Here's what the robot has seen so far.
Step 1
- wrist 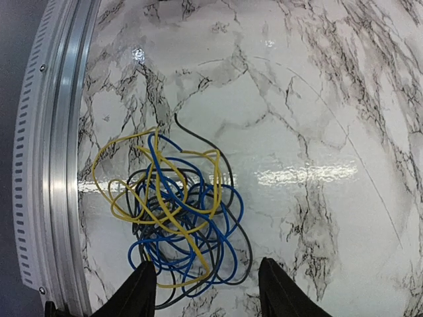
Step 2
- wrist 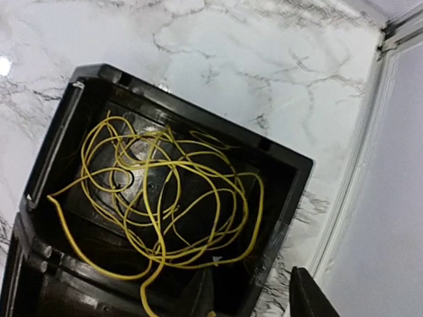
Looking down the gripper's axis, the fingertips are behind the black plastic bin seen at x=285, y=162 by 3.4 inches.
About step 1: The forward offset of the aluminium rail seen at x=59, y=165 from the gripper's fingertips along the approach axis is 4.6 inches.
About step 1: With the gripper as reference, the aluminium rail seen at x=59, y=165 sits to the left.
